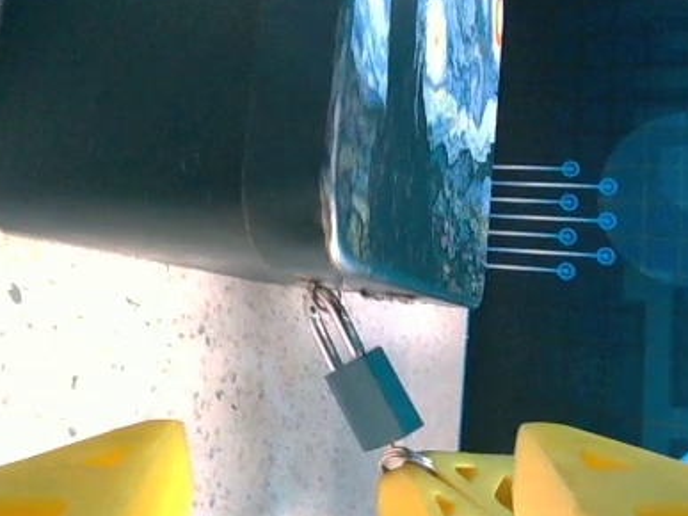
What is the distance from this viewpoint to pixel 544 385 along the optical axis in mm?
724

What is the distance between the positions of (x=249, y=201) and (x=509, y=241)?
26.70 inches

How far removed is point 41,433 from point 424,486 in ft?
0.317

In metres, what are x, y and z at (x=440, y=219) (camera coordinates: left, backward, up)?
(-0.024, -0.172, 0.010)

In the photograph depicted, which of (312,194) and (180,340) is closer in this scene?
(312,194)

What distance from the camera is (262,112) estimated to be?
0.103 metres

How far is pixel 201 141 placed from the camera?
108 millimetres

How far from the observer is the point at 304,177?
0.100 meters

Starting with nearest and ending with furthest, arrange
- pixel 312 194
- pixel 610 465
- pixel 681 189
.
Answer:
pixel 610 465 → pixel 312 194 → pixel 681 189

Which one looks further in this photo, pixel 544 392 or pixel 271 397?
pixel 544 392

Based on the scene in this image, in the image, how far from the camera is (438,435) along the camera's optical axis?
22.92 inches

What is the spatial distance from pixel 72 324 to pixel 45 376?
0.042ft

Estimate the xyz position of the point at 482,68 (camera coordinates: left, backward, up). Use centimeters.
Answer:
(-4.5, -21.9, 6.1)

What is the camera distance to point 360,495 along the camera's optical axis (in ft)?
1.260

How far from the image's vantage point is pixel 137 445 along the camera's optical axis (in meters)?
0.083

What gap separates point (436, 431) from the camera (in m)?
0.574

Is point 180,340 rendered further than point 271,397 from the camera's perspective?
No

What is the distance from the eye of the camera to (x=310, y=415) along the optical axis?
30.6 cm

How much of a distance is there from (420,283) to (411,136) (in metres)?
0.034

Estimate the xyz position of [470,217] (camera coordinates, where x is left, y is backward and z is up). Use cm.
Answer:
(-3.8, -21.1, 1.2)

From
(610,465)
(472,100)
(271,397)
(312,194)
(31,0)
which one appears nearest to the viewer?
(610,465)

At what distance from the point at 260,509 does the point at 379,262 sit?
0.565 feet
